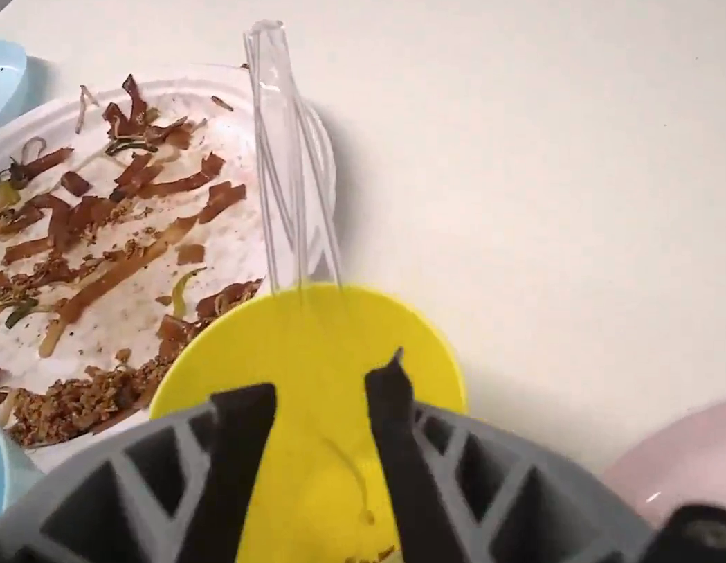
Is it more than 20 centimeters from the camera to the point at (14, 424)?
Yes.
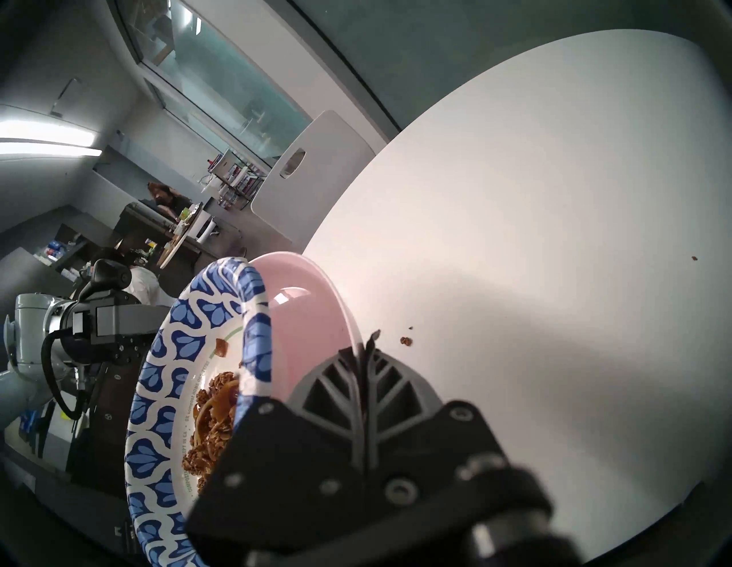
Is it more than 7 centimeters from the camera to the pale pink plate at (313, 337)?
Yes.
